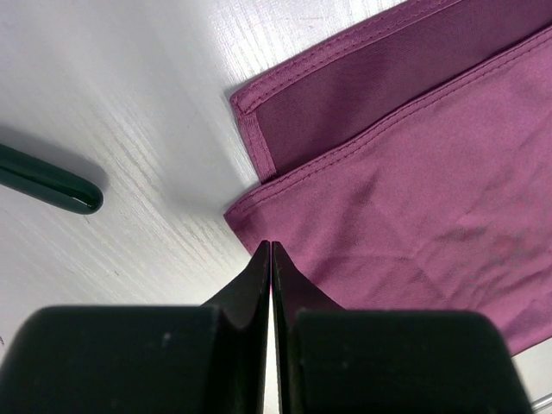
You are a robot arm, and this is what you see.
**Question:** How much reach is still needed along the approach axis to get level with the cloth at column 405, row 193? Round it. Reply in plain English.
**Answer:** 3 centimetres more.

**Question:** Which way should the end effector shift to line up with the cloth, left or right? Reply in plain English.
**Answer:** I'd say right.

